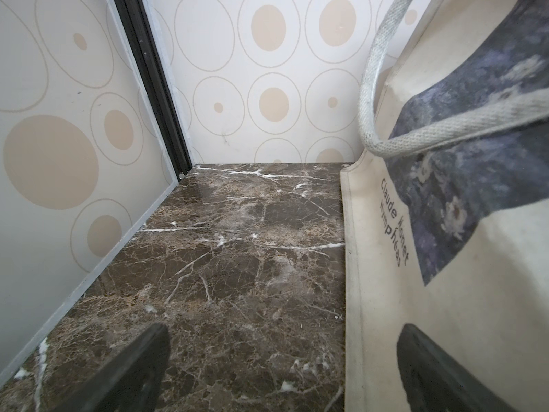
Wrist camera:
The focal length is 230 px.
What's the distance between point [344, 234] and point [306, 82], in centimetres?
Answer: Roughly 27.7 cm
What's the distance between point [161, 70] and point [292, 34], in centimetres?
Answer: Roughly 24.0 cm
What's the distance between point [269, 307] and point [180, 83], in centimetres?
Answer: Roughly 42.1 cm
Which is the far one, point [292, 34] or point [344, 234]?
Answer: Point [292, 34]
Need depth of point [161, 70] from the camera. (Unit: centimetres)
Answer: Roughly 42.6 cm
